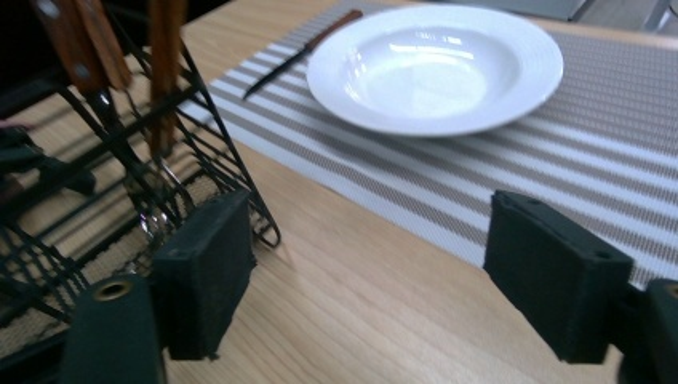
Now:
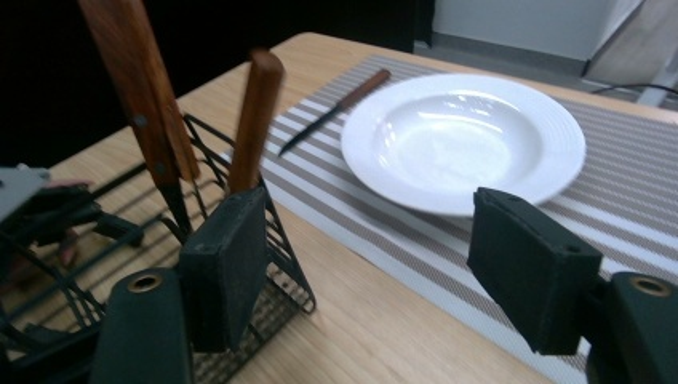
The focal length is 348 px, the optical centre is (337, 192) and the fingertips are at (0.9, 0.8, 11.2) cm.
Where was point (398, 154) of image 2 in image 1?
[369, 86]
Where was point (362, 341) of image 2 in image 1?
[329, 270]
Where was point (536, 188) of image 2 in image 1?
[510, 107]
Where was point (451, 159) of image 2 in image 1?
[425, 89]
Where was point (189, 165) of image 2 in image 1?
[118, 70]
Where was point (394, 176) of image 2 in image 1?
[366, 109]
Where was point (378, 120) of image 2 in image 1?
[346, 55]
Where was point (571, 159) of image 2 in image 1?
[548, 76]
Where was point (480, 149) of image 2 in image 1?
[454, 77]
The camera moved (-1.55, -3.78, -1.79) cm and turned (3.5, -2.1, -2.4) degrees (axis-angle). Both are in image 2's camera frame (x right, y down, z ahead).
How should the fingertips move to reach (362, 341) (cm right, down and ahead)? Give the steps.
Match in image 1: (329, 270)
Lens distortion: small
Without the rotation = (329, 270) rotated by (-3.5, 2.1, 2.4) degrees = (338, 292)
Parallax in y = 292 − 341 = -49 px
Pixels from centre = 292 − 192 = 100 px
Depth = (focal length × move down − pixels from centre × move ahead) / parallax = (348 × (-3.78) − 100 × (-1.79)) / (-49) = (-1315.44 − (-179)) / (-49) = -1136.44 / (-49) = 23.2 cm
Right of the camera = (x − centre x) × depth / focal length = (362 − 337) × 23.2 / 348 = 1.7 cm
Down from the camera = (y − centre y) × depth / focal length = (341 − 192) × 23.2 / 348 = 9.9 cm
Offset = (right, down, depth) − fingertips = (1.7, 9.9, 23.2) − (0.9, 0.8, 11.2) = (0.8, 9.1, 12.0) cm
Between the fingers? no
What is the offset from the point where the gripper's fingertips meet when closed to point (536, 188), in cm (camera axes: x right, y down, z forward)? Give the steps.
Match in image 1: (510, 107)
Lens distortion: small
Without the rotation = (510, 107) rotated by (-3.5, 2.1, 2.4) degrees = (527, 135)
Parallax in y = 135 − 188 = -53 px
Pixels from centre = 135 − 192 = -57 px
Depth = (focal length × move down − pixels from centre × move ahead) / parallax = (348 × (-3.78) − (-57) × (-1.79)) / (-53) = (-1315.44 − 102.03) / (-53) = -1417.47 / (-53) = 26.7 cm
Right of the camera = (x − centre x) × depth / focal length = (536 − 337) × 26.7 / 348 = 15.3 cm
Down from the camera = (y − centre y) × depth / focal length = (188 − 192) × 26.7 / 348 = -0.3 cm
Offset = (right, down, depth) − fingertips = (15.3, -0.3, 26.7) − (0.9, 0.8, 11.2) = (14.4, -1.1, 15.5) cm
Between the fingers? no
